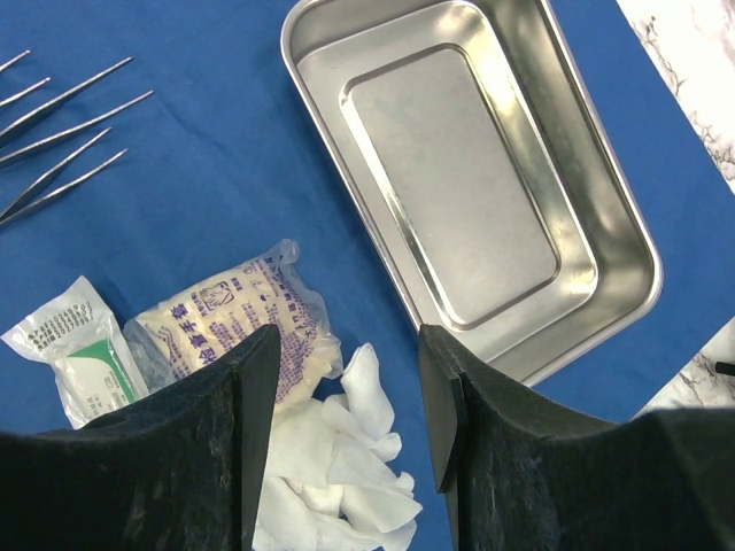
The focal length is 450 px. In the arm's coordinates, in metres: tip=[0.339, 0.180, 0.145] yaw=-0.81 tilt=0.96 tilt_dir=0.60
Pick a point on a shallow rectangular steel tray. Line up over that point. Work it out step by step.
Shallow rectangular steel tray: pixel (450, 108)
Spot straight below the gripper: (314, 323)
Gap right in the image ≈ 0.091 m
Gap up in the image ≈ 0.136 m
Image right, in the arm's axes = (cos(yaw), sin(yaw)) = (cos(-0.81), sin(-0.81)) = (0.689, -0.724)
Image up, in the arm's axes = (-sin(yaw), cos(yaw)) = (0.724, 0.689)
Move = gap right × image right + gap up × image up = 0.091 × (0.689, -0.724) + 0.136 × (0.724, 0.689) = (0.161, 0.028) m
Goal = tip + move = (0.339, 0.180) + (0.161, 0.028) = (0.500, 0.208) m
Distance to move = √(0.161² + 0.028²) = 0.163 m
Lined up before moving (within 0.02 m)? 0.163 ≥ 0.02, so no
